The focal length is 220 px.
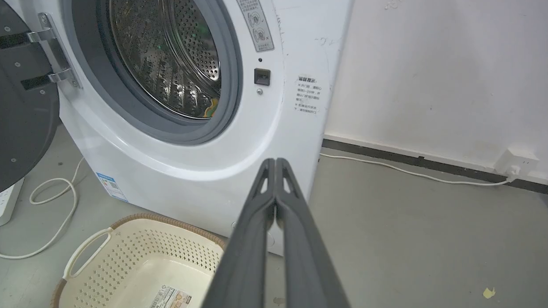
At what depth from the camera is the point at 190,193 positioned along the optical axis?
0.505m

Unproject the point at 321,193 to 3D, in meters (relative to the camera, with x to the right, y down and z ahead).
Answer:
(0.165, 0.140, 0.765)

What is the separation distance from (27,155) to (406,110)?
1040 millimetres

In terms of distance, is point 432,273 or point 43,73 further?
point 432,273

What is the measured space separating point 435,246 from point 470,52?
57.2 centimetres

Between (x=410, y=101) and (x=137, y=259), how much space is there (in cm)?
95.5

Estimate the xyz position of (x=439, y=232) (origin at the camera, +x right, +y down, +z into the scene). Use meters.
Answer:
(0.507, 0.242, 0.659)

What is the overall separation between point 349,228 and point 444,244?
0.910ft

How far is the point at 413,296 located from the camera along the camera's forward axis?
527 millimetres

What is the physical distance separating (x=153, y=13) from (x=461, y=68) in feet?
2.715

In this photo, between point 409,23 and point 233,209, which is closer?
point 233,209

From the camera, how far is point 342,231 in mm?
657

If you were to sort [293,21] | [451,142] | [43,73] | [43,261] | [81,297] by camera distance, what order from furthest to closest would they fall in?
1. [451,142]
2. [43,261]
3. [81,297]
4. [43,73]
5. [293,21]

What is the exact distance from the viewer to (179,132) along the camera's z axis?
16.82 inches

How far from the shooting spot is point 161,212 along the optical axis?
2.050 feet

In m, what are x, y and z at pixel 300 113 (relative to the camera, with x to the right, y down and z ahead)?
(0.036, -0.056, 0.294)

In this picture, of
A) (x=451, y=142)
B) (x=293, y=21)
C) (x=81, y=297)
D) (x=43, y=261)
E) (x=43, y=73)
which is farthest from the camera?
(x=451, y=142)

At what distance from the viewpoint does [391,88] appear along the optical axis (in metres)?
0.735

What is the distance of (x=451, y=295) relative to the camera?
1.736 ft

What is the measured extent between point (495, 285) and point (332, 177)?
0.527 m

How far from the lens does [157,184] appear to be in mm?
532

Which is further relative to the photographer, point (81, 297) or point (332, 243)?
point (332, 243)

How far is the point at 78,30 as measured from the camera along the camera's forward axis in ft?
1.153
